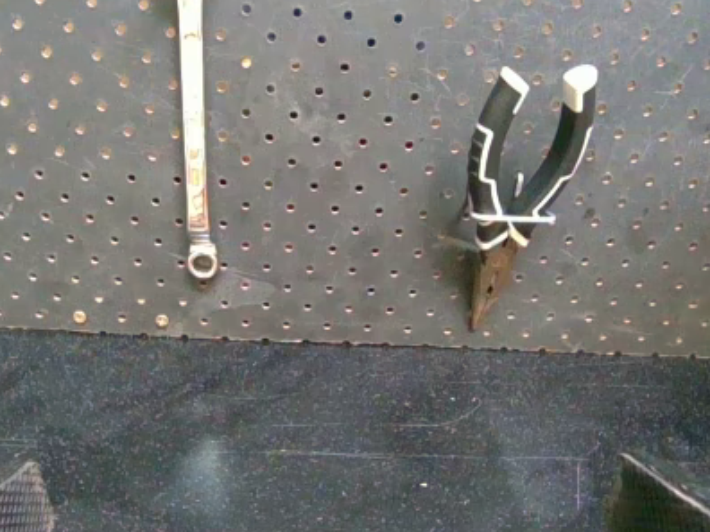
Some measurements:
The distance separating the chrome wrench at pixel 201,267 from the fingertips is 10.8 inches.
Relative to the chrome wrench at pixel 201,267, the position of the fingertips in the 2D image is lower.
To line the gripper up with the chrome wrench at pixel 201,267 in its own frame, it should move 3.4 inches to the left and 3.2 inches down.
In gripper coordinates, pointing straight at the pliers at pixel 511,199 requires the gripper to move down.
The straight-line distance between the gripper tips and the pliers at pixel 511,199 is 10.4 inches.
